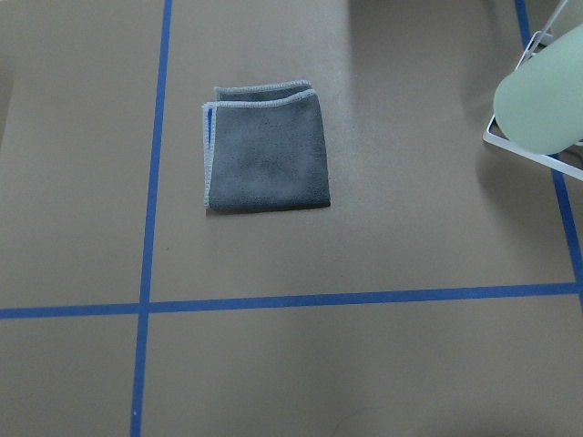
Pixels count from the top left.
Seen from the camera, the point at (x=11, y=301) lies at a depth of 41.9 cm.
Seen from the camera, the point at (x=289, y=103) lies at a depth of 43.2 cm.
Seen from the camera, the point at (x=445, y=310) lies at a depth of 37.1 cm.
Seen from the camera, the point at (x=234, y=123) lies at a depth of 43.4 cm.
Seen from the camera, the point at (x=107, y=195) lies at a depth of 44.0 cm.
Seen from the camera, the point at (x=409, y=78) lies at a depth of 43.9 cm.
